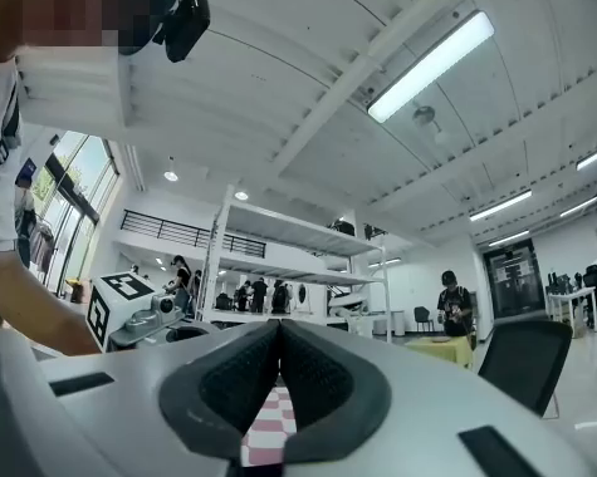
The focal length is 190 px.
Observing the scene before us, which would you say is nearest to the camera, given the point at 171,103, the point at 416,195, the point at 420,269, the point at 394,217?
the point at 171,103

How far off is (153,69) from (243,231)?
1936 mm

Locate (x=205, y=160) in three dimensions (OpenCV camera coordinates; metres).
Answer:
(-1.104, -0.940, 1.990)

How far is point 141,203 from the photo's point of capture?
5923 millimetres

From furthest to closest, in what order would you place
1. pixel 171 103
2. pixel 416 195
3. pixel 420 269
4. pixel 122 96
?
1. pixel 420 269
2. pixel 416 195
3. pixel 171 103
4. pixel 122 96

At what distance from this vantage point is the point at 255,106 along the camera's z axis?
1661 mm

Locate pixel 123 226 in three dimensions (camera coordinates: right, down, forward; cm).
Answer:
(-658.4, -36.6, 547.2)

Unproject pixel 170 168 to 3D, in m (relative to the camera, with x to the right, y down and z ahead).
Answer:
(-4.351, -2.365, 5.358)

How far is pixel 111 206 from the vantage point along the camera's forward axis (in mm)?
4485

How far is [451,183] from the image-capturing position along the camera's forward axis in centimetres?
268.1

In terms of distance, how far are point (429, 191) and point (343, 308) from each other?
2581 mm

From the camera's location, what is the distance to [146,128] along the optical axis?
158.5 cm

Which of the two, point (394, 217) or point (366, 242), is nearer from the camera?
point (366, 242)

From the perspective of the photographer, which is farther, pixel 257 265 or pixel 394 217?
pixel 394 217

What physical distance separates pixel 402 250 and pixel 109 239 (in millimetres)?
9885

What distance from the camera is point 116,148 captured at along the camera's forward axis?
12.630ft

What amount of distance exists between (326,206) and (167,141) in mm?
2462

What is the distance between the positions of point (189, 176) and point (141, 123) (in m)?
4.757

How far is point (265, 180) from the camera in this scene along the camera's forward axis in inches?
97.04

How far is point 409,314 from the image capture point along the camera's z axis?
526.7 centimetres

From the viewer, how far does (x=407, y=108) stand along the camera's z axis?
159.6 cm

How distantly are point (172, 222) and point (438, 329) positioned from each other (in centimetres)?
960.8

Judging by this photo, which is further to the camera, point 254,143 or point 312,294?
point 312,294
